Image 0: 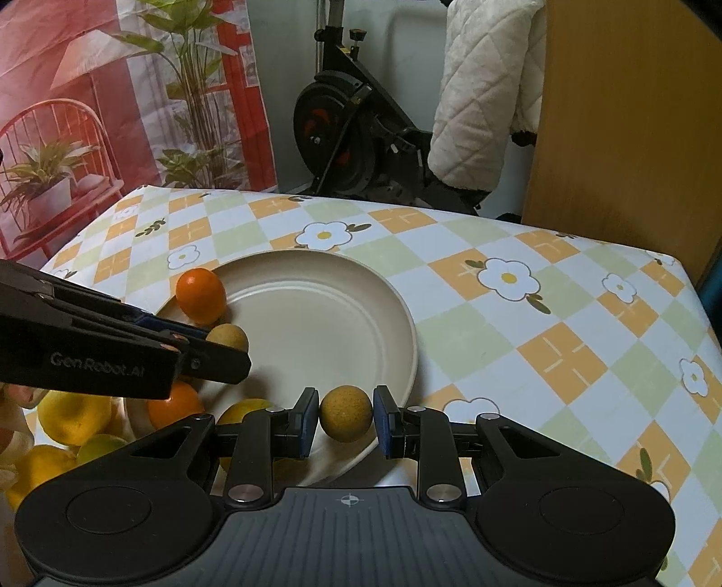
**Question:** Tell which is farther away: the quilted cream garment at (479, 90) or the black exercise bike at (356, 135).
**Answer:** The black exercise bike.

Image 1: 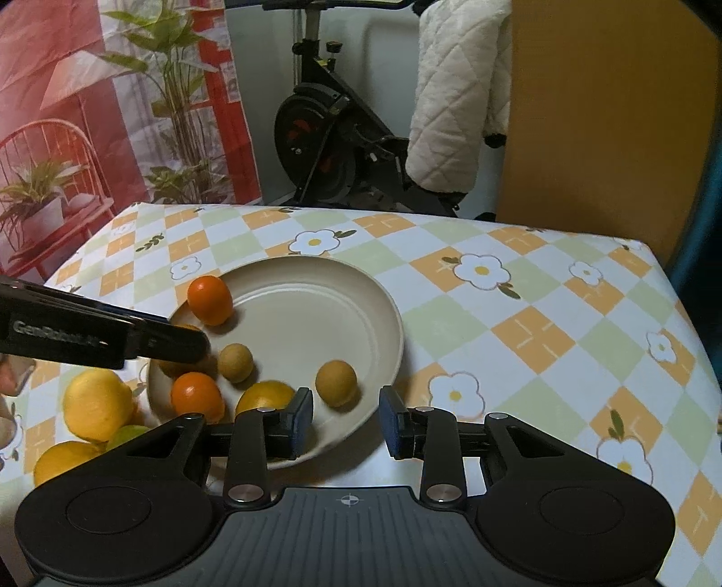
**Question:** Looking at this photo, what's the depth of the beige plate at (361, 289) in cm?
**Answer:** 27.3 cm.

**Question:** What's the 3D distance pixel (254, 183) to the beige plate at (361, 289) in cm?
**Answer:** 101.0 cm.

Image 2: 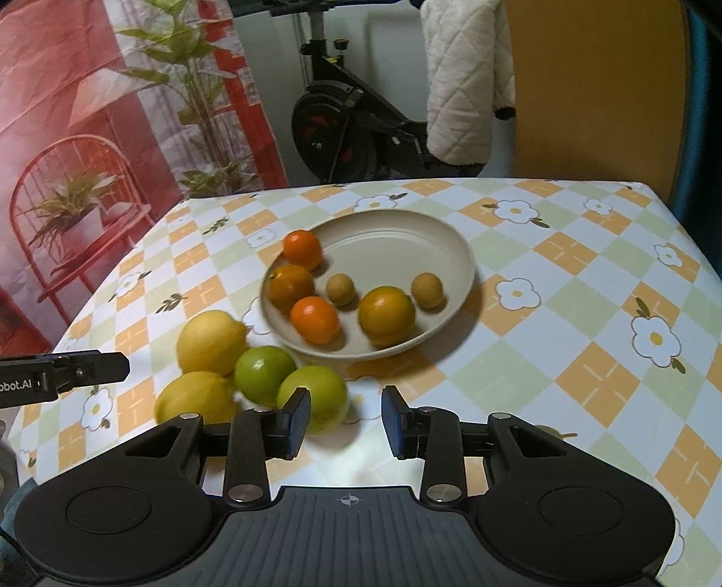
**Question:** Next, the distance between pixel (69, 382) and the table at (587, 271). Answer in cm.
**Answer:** 41.1 cm.

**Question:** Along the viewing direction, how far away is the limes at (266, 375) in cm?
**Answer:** 22.8 cm.

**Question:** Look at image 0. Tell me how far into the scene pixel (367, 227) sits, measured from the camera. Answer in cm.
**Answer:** 33.5 cm.

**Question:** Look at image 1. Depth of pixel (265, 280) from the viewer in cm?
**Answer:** 30.3 cm.

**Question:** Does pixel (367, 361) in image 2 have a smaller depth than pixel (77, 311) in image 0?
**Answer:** Nope.

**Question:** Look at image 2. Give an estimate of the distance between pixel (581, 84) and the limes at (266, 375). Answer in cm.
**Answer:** 59.8 cm.

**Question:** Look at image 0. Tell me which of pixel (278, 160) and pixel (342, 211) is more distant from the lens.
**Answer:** Pixel (278, 160).

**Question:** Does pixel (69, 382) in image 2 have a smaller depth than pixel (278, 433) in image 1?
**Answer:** Nope.

